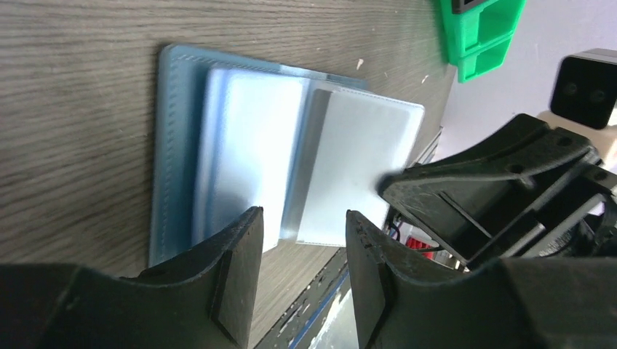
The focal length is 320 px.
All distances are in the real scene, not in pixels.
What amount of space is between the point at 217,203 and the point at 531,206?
0.179 meters

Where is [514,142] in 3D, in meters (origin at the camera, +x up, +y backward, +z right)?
(0.022, -0.196, 0.130)

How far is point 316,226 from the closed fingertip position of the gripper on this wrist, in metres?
0.047

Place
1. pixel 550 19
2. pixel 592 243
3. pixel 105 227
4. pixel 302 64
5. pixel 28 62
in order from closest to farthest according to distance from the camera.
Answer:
pixel 28 62 < pixel 105 227 < pixel 302 64 < pixel 592 243 < pixel 550 19

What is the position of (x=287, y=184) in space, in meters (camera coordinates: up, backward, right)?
(-0.004, -0.173, -0.012)

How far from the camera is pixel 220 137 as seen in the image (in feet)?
0.397

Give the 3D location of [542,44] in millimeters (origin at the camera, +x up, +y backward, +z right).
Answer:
(241, -568, 428)

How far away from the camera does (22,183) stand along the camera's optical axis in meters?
0.077

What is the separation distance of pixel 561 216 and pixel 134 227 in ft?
0.737

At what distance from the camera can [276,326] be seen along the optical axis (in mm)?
254

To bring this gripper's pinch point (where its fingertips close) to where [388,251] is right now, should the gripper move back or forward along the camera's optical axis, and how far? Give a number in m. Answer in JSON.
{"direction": "back", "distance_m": 0.060}

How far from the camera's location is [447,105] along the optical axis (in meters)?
0.702

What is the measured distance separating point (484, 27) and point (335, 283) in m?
0.381

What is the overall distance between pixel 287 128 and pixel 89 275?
0.405ft

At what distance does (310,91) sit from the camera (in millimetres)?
162

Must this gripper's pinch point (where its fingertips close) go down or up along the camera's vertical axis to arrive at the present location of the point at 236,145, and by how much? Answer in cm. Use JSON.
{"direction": "up", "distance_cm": 3.1}

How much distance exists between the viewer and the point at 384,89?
29.2cm

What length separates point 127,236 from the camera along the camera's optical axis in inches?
4.25

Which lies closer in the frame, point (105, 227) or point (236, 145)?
point (105, 227)

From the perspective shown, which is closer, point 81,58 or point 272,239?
point 81,58

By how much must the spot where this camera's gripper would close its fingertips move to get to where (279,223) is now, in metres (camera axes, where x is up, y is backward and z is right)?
(-0.009, -0.029, -0.014)

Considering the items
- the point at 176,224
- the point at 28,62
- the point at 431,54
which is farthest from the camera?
the point at 431,54

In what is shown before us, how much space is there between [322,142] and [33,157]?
0.122 m

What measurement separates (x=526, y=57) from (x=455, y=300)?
712mm

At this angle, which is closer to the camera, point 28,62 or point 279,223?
point 28,62

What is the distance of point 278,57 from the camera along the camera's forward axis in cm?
14.6

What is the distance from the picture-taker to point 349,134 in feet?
0.563
